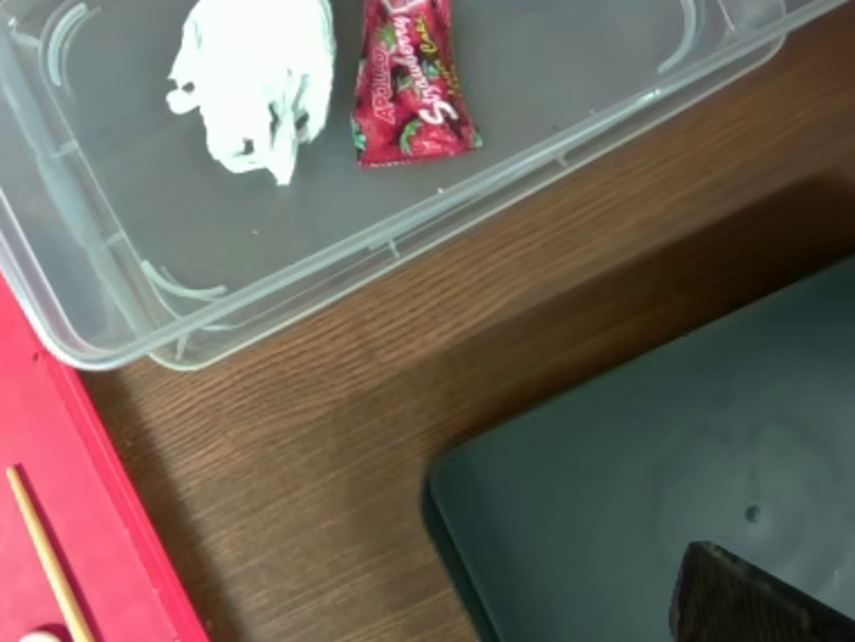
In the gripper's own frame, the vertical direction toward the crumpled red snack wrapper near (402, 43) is up.
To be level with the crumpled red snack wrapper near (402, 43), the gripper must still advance 10.2 inches.
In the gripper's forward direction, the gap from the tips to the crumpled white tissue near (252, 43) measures 9.6 inches.
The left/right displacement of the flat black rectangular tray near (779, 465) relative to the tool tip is 7.8 inches to the right.
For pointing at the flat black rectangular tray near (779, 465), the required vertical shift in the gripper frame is down.
